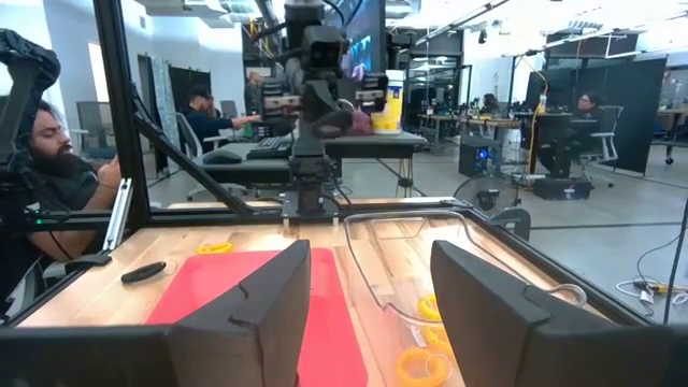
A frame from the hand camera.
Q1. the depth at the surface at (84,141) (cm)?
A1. 361.5 centimetres

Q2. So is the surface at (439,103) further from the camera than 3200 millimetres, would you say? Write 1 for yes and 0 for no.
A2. 1

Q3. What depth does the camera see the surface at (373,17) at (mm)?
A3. 1016 millimetres

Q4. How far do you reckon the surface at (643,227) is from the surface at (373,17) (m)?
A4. 3.439 metres

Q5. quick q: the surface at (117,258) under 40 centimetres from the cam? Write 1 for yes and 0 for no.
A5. 0

